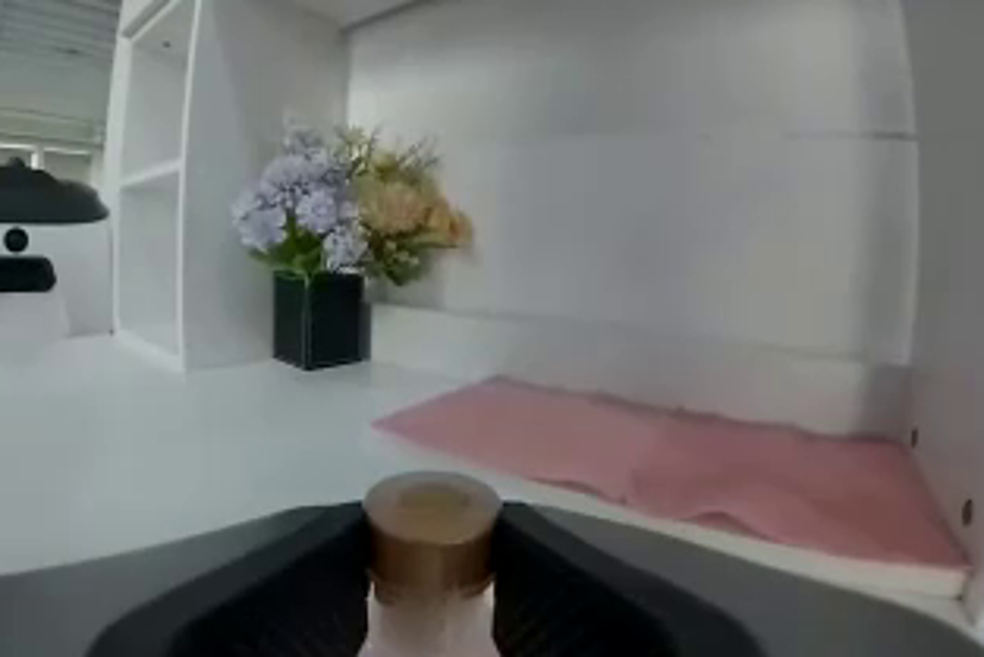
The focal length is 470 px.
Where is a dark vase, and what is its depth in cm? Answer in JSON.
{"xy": [315, 319], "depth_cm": 55.1}
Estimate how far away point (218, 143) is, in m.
0.52
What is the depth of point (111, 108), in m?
1.44
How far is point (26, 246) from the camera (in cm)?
79.7
